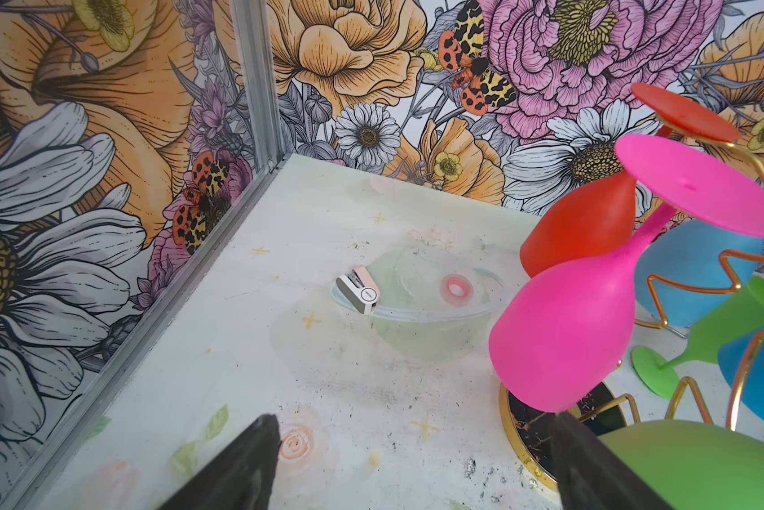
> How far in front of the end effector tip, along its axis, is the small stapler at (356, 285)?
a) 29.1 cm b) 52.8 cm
a)
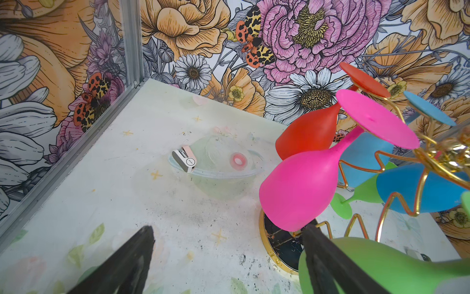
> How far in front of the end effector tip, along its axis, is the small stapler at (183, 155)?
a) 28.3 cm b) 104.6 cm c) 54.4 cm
a)
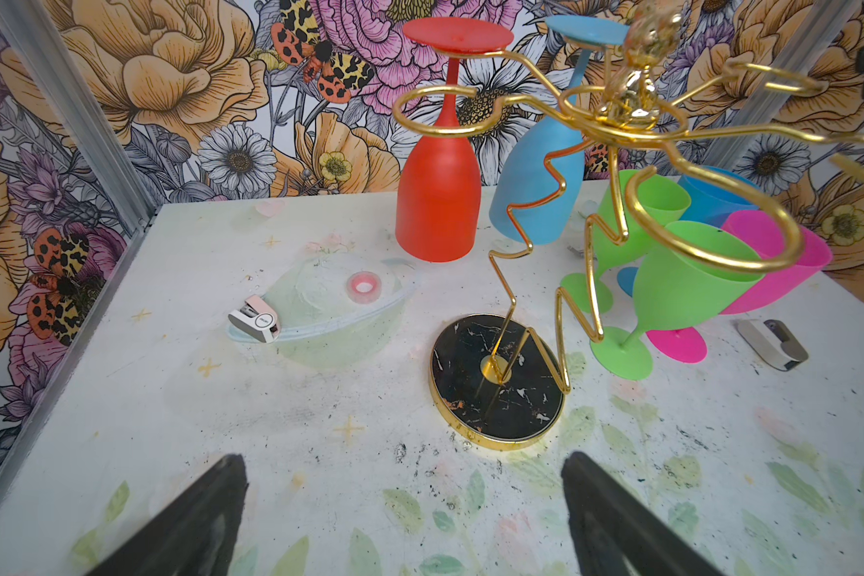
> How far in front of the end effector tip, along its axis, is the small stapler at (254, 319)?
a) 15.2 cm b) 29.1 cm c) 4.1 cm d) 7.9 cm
b)
